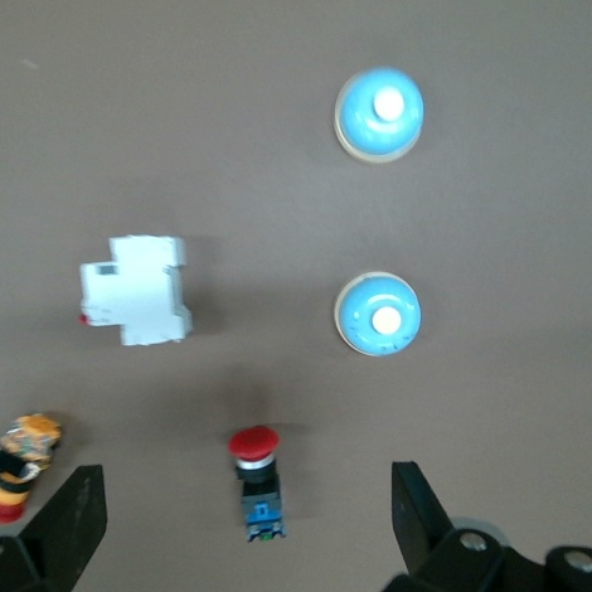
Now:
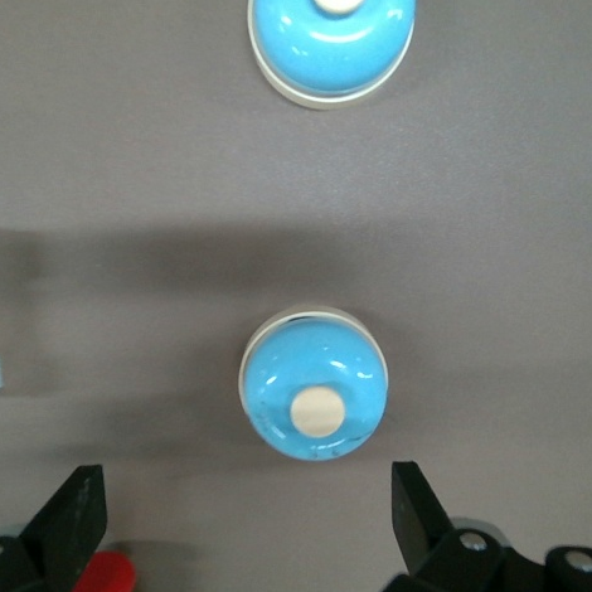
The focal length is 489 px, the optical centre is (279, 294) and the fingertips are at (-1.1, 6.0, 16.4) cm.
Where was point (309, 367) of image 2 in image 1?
[379, 299]
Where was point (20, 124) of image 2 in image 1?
[207, 176]
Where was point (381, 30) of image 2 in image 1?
[408, 126]
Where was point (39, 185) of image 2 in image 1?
[218, 211]
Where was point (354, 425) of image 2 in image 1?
[406, 327]
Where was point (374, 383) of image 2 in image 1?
[415, 307]
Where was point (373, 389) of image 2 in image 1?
[415, 312]
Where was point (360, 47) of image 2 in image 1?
[397, 134]
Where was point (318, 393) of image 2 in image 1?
[386, 311]
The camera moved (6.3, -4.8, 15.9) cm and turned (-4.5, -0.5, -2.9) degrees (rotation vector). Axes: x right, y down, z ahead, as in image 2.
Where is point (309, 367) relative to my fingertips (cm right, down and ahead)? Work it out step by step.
In image 1: (379, 299)
Lens distortion: small
Corrected for the turn = (379, 299) rotated by (4.5, 0.5, 2.9) degrees = (384, 266)
Shift in y = 266 − 367 = -101 px
Pixels from centre = 266 − 294 = -28 px
Depth = (focal length × move down − pixels from centre × move ahead) ÷ shift = (489 × (-4.8) − (-28) × 15.9) ÷ (-101) = (-2347.2 − (-445.2)) ÷ (-101) = -1902 ÷ (-101) = 18.8 cm
Right of the camera = (x − centre x) × depth ÷ focal length = (309 − 279) × 18.8 ÷ 489 = 1.2 cm
Down from the camera = (y − centre y) × depth ÷ focal length = (367 − 294) × 18.8 ÷ 489 = 2.8 cm
Offset = (right, down, depth) − fingertips = (1.2, 2.8, 18.8) − (-1.1, 6.0, 16.4) = (2.3, -3.2, 2.4) cm
Between the fingers? no
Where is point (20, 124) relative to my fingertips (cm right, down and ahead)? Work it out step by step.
In image 1: (207, 176)
Lens distortion: small
Corrected for the turn = (207, 176) rotated by (4.5, 0.5, 2.9) degrees = (217, 131)
Shift in x = 217 − 20 = 197 px
Pixels from centre = 217 − 279 = -62 px
Depth = (focal length × move right − pixels from centre × move ahead) ÷ shift = (489 × 6.3 − (-62) × 15.9) ÷ 197 = (3080.7 − (-985.8)) ÷ 197 = 4066.5 ÷ 197 = 20.6 cm
Right of the camera ≈ -11.0 cm
Down from the camera ≈ -7.3 cm
Offset = (right, down, depth) − fingertips = (-11.0, -7.3, 20.6) − (-1.1, 6.0, 16.4) = (-9.9, -13.3, 4.2) cm
Between the fingers? no
